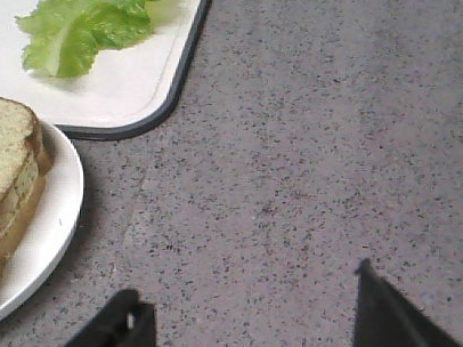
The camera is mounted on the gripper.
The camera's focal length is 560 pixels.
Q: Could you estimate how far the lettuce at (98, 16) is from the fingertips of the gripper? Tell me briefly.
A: The gap between the jaw tips and the lettuce at (98, 16) is about 39.4 centimeters.
